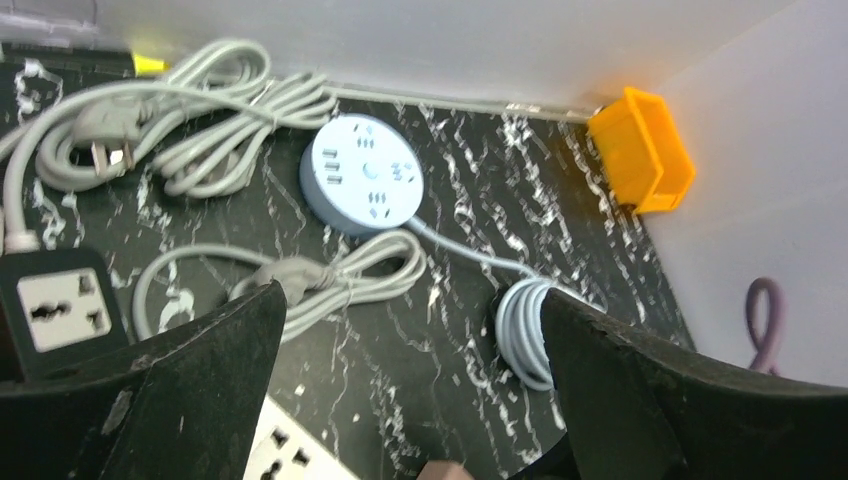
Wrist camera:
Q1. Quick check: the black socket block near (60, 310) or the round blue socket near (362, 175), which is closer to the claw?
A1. black socket block

